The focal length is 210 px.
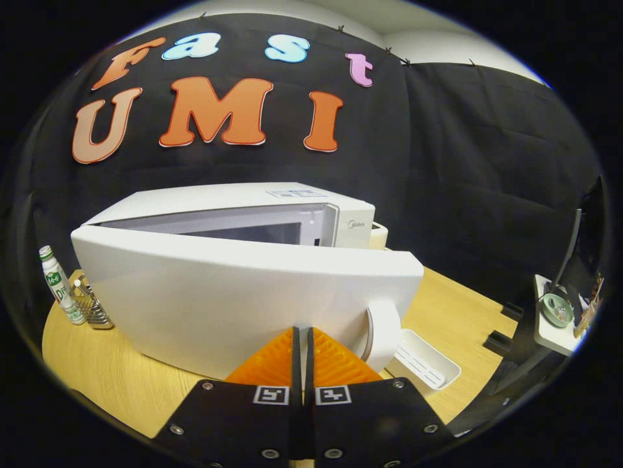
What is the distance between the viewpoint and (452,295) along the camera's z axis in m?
0.462

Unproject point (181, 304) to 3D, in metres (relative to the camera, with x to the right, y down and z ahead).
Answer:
(-0.098, 0.060, 0.131)

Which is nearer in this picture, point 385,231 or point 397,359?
point 397,359

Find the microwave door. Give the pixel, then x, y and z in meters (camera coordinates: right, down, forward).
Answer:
[244,305], at (-0.046, 0.056, 0.133)

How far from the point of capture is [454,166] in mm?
806

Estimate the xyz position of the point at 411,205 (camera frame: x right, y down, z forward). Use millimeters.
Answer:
(519, -172, 1016)

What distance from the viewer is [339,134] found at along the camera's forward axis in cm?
75.1

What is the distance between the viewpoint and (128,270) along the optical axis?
0.117 m

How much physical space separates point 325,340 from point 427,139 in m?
1.146

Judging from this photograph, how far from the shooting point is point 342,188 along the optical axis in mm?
845

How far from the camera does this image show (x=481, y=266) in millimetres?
764

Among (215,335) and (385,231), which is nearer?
(215,335)

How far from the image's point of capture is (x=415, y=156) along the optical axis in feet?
3.095

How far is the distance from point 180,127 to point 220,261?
0.633m

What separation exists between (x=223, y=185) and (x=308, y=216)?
0.221 meters

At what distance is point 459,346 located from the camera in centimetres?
27.0

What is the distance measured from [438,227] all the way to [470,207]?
8.32 inches

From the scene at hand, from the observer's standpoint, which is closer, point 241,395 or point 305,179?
point 241,395
